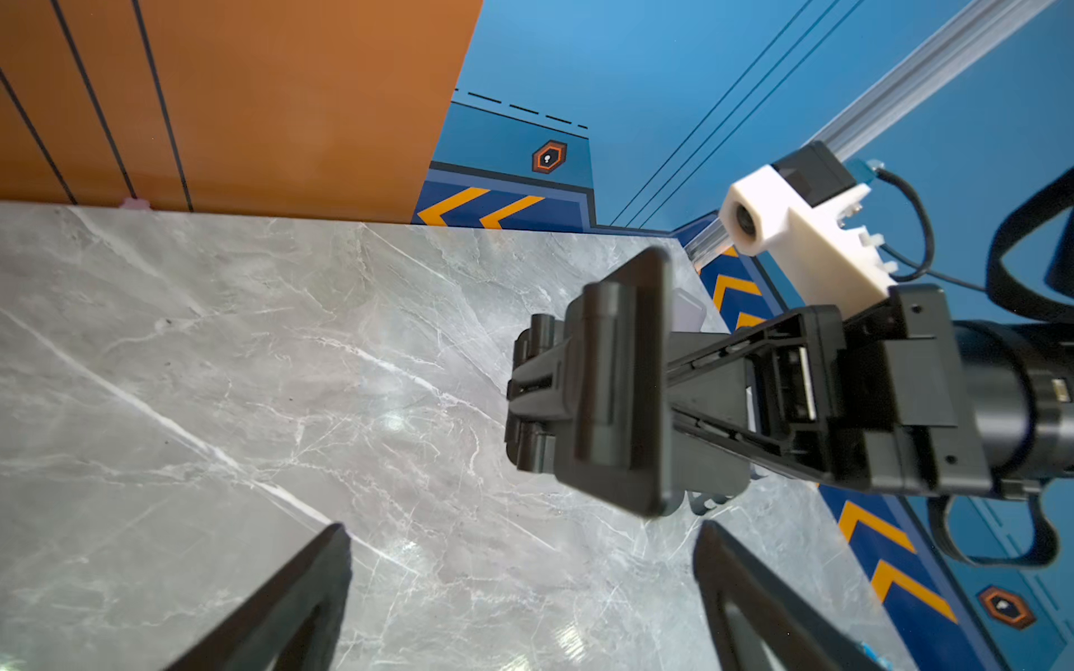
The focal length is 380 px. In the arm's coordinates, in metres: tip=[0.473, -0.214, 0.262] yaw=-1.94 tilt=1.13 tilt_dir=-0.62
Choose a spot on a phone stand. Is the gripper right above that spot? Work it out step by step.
Phone stand: pixel (611, 394)
Going straight down, the gripper lands at: (369, 580)
Error right in the picture ≈ 0.014 m
Error up in the picture ≈ 0.031 m
Picture right, in the arm's axes = (cos(yaw), sin(yaw)) = (cos(-1.94), sin(-1.94)) = (-0.361, -0.933)
Picture up, in the arm's axes = (-sin(yaw), cos(yaw)) = (0.933, -0.361)
Move = error right × picture right + error up × picture up = 0.014 × (-0.361, -0.933) + 0.031 × (0.933, -0.361) = (0.024, -0.024) m
New position = tip + move = (0.473, -0.214) + (0.024, -0.024) = (0.497, -0.238) m
Length of the move = √(0.024² + (-0.024)²) = 0.034 m
Lined up (within 0.02 m)? 0.034 ≥ 0.02, so no
